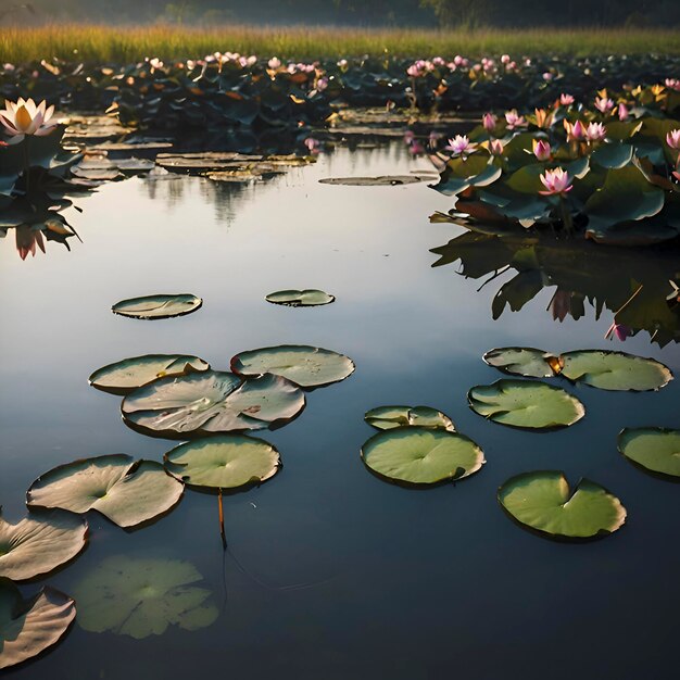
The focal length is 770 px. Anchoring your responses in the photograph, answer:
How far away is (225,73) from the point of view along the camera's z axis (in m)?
8.62

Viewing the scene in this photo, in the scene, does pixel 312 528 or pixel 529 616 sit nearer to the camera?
pixel 529 616

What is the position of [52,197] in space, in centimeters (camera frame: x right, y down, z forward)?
(-179, -89, 479)

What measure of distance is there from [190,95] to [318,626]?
7909mm

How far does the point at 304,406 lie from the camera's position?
2018 mm

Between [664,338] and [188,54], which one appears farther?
[188,54]

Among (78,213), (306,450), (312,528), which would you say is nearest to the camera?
(312,528)

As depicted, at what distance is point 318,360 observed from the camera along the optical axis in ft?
7.38

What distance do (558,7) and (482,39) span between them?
94.5ft

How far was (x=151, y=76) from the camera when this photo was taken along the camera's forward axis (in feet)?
28.3

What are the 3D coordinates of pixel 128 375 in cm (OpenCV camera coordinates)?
(-58, 10, 213)

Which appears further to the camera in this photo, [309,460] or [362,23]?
[362,23]

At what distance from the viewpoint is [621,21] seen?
43.9 metres

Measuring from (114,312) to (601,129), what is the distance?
8.30 feet

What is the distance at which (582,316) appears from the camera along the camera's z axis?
273cm

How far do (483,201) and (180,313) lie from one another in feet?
6.25

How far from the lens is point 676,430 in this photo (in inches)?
73.2

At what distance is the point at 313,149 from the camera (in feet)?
23.5

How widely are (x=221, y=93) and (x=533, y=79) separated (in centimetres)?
581

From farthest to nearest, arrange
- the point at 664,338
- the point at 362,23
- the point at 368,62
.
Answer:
the point at 362,23, the point at 368,62, the point at 664,338

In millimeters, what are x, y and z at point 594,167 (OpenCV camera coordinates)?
(1212, -819, 3660)

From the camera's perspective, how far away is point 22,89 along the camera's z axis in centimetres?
955

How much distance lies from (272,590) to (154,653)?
0.22 meters
